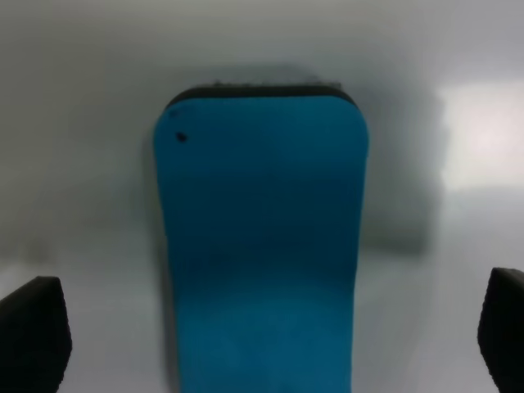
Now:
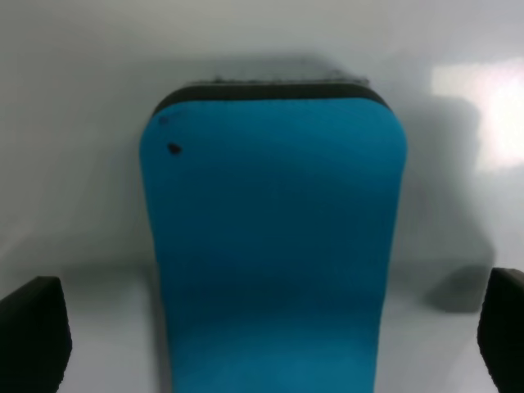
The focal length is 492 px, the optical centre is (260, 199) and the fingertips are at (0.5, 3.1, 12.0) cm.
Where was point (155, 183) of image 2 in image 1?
[166, 169]
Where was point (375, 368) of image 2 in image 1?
[352, 326]
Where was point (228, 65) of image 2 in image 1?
[226, 71]
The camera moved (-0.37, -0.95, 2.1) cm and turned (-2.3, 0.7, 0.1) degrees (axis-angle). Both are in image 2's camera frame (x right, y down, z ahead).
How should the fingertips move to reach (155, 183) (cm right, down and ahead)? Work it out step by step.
In image 1: (166, 169)
Lens distortion: small
Without the rotation = (166, 169) rotated by (2.3, -0.7, -0.1) degrees = (159, 149)
Shift in y = 149 - 183 = -34 px
Pixels from centre = 149 - 199 = -50 px
Depth = (focal length · move down - pixels from centre · move ahead) / shift = (492 · (-0.95) - (-50) · 2.1) / (-34) = (-467.4 - (-105)) / (-34) = -362.4 / (-34) = 10.7 cm
Right of the camera = (x - centre x) · depth / focal length = (155 - 260) · 10.7 / 492 = -2.3 cm
Down from the camera = (y - centre y) · depth / focal length = (183 - 199) · 10.7 / 492 = -0.3 cm
Offset = (right, down, depth) - fingertips = (-2.3, -0.3, 10.7) - (0.5, 3.1, 12.0) = (-2.8, -3.4, -1.3) cm
Is that point where the fingertips would close? no
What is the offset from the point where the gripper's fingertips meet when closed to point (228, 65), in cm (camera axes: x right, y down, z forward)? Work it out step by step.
In image 1: (226, 71)
Lens distortion: small
Without the rotation = (226, 71) rotated by (2.3, -0.7, -0.1) degrees = (219, 50)
Shift in y = 50 - 65 = -15 px
Pixels from centre = 50 - 199 = -149 px
Depth = (focal length · move down - pixels from centre · move ahead) / shift = (492 · (-0.95) - (-149) · 2.1) / (-15) = (-467.4 - (-312.9)) / (-15) = -154.5 / (-15) = 10.3 cm
Right of the camera = (x - centre x) · depth / focal length = (228 - 260) · 10.3 / 492 = -0.7 cm
Down from the camera = (y - centre y) · depth / focal length = (65 - 199) · 10.3 / 492 = -2.8 cm
Offset = (right, down, depth) - fingertips = (-0.7, -2.8, 10.3) - (0.5, 3.1, 12.0) = (-1.2, -5.9, -1.7) cm
Is that point where the fingertips would close? no
